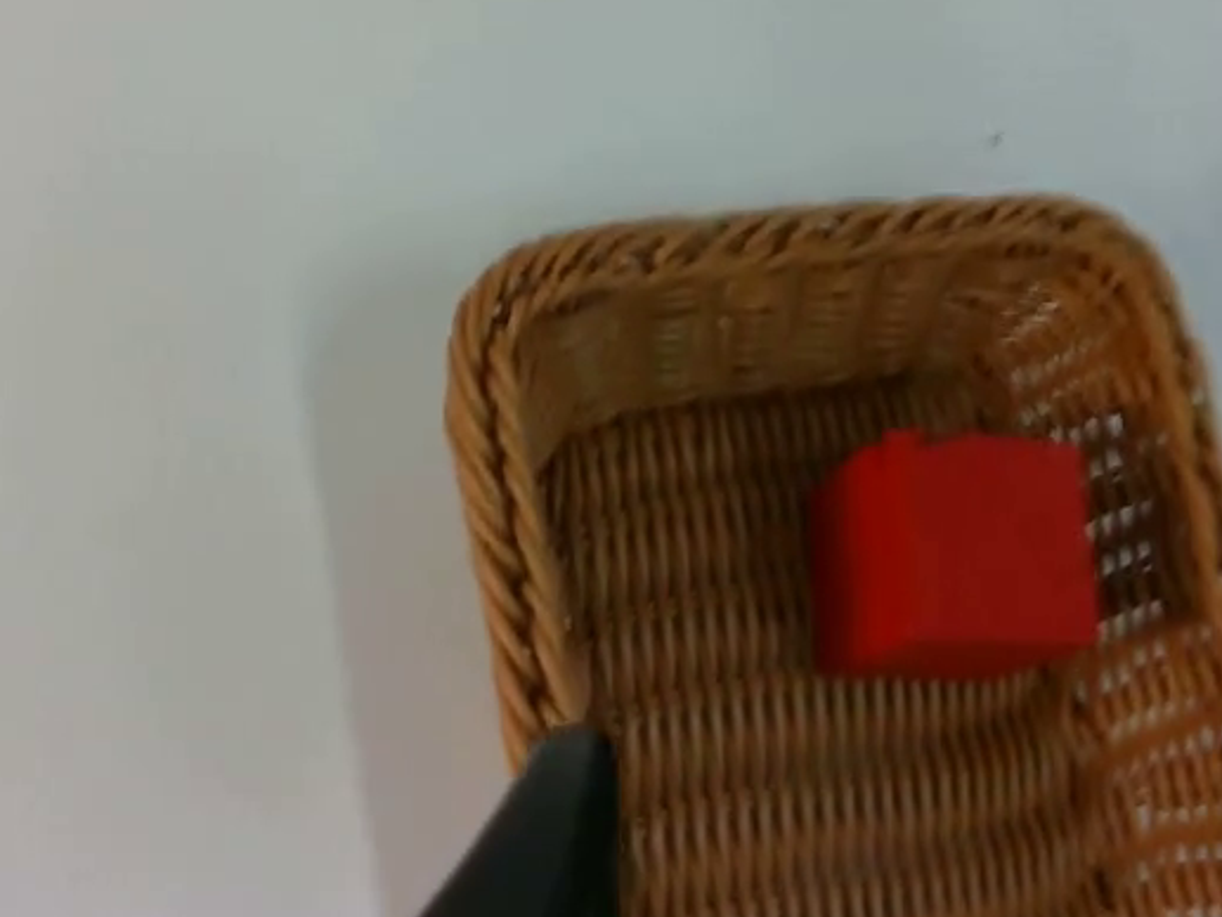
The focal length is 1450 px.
which way does the red cube at x=953, y=554 need to move to get to the brown wicker basket at x=665, y=376? left or right?
Left
With respect to the picture, does the brown wicker basket at x=665, y=376 head down or up to reach the red cube at x=953, y=554?
Down
if the fingers only open to 30 millimeters, is the red cube at x=953, y=554 too wide for them? True or false?
True
